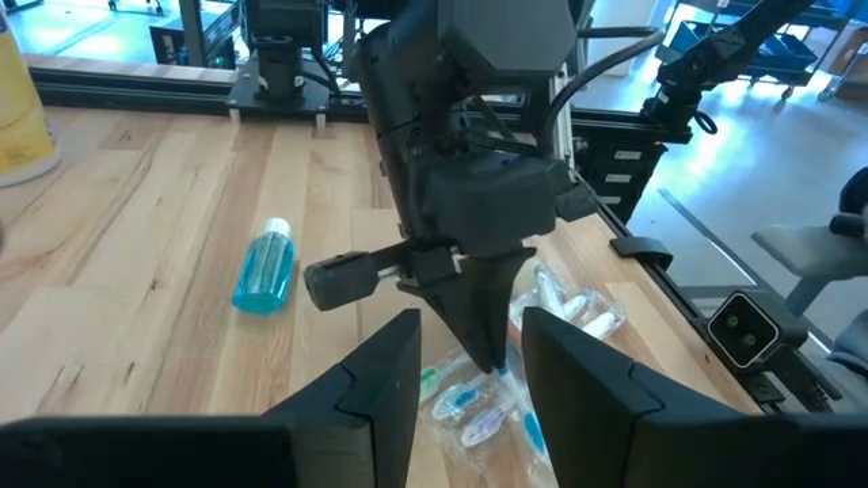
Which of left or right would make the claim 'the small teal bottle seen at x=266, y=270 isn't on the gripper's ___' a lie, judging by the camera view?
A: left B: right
A: left

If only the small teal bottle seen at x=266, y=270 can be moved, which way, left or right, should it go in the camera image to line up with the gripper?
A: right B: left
A: right

